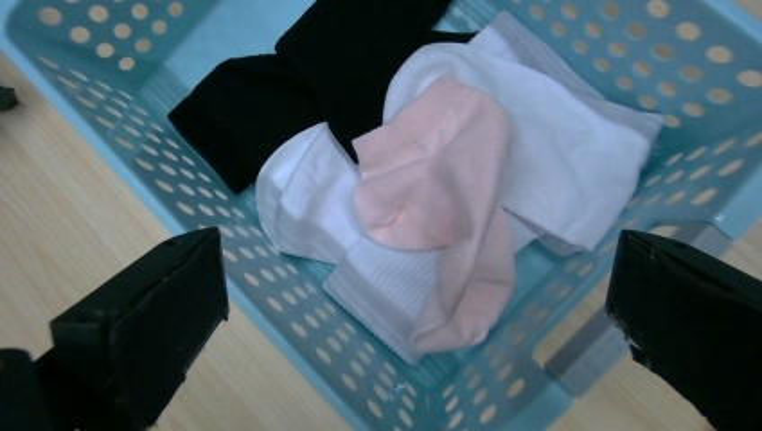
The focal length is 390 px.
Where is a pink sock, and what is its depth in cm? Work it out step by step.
Location: (430, 180)
Edge pixels: (431, 85), (435, 351)
Apparent span = √((435 − 431)² + (351 − 85)²) = 266 px
Physical span ≈ 13.5 cm
Distance from the camera = focal length × physical span / apparent span = 390 × 13.5 / 266 = 19.8 cm
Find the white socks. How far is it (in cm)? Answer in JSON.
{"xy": [561, 169], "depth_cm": 19.9}
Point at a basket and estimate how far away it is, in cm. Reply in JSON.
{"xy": [295, 358], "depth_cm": 15.0}
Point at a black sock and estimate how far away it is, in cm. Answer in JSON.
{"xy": [295, 81], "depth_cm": 22.9}
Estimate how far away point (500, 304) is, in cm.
21.1
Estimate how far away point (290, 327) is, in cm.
16.2
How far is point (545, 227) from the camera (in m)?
0.200
